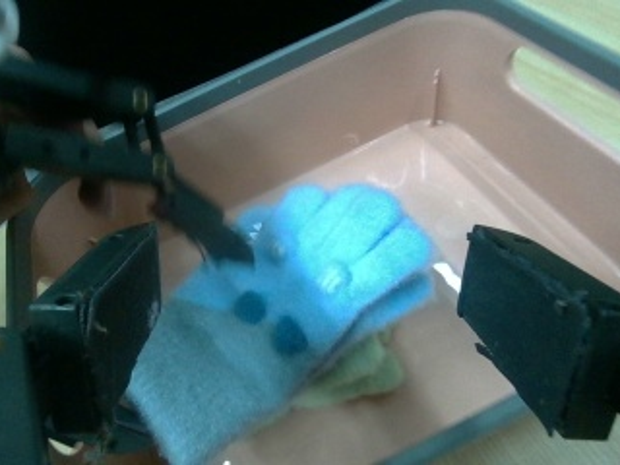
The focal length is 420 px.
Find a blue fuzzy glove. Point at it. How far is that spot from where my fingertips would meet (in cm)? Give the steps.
Where the fingertips would meet: pixel (302, 256), depth ≈ 11.2 cm
Blue fuzzy glove: pixel (256, 324), depth ≈ 16.1 cm
Ahead = object depth − fingertip depth = 16.1 − 11.2 = 4.9 cm
Right of the fingertips ≈ -1.3 cm
Down from the fingertips ≈ 2.9 cm
Distance = √(ahead² + right² + down²) = √(4.9² + (-1.3)² + 2.9²) = 5.8 cm
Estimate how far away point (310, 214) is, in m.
0.186
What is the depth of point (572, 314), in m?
0.065
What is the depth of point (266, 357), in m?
0.154
